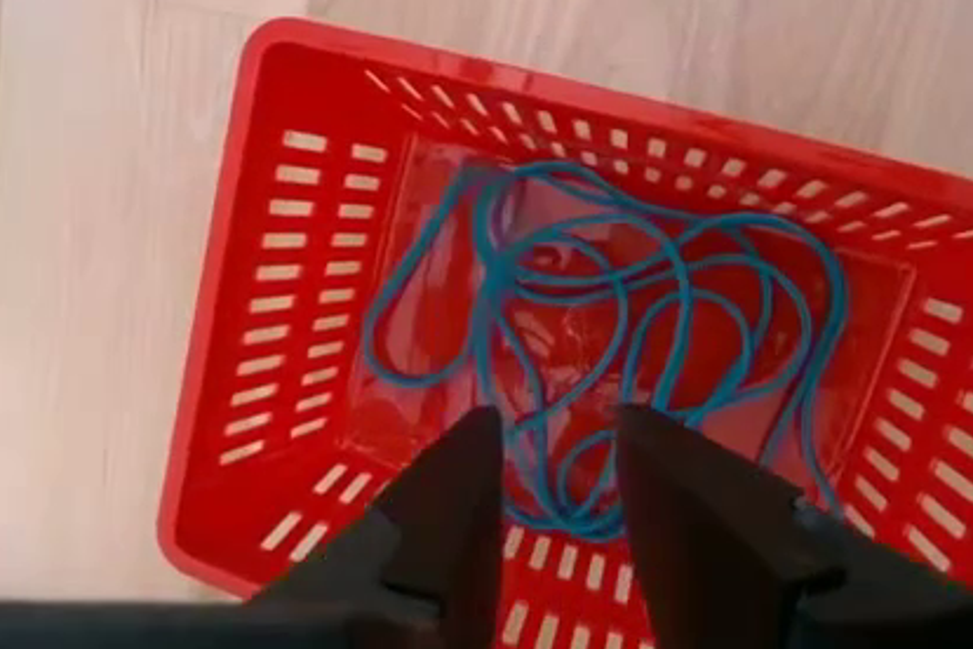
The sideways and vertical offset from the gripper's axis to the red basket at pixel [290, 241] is 5.2 cm left and 1.5 cm up.
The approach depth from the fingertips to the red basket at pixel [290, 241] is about 6.1 cm.
